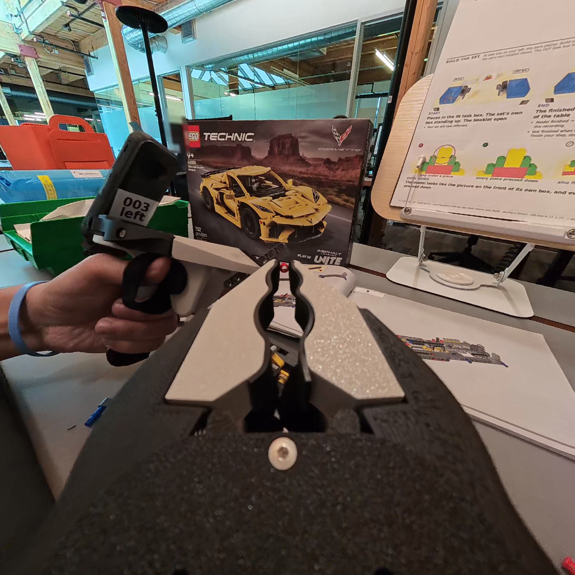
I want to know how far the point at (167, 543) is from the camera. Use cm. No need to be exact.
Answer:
About 4 cm
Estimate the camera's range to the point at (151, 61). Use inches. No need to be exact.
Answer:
About 89 in
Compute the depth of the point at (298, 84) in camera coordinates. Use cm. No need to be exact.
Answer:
About 445 cm
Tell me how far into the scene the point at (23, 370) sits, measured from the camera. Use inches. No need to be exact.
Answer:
About 10 in
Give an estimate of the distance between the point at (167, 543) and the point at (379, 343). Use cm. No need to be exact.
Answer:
About 7 cm
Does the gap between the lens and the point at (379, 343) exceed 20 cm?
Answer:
No
